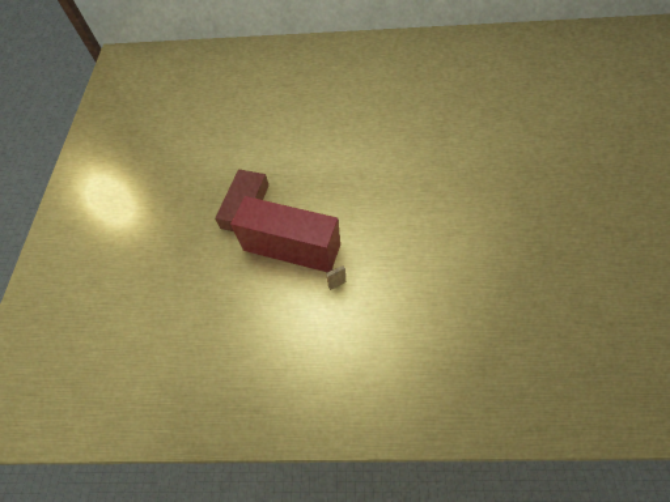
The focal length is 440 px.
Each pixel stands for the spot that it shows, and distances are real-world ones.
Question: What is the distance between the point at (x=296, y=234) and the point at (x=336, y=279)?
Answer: Approximately 10.6 centimeters.

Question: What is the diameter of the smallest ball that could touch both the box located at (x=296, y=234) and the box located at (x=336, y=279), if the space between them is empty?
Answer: Approximately 2.2 centimeters.

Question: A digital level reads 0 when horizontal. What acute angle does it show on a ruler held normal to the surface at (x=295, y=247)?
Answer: Approximately 0 degrees.

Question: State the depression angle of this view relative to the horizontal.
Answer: Approximately 60 degrees.

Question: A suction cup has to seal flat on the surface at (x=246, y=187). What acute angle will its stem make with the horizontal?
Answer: Approximately 90 degrees.

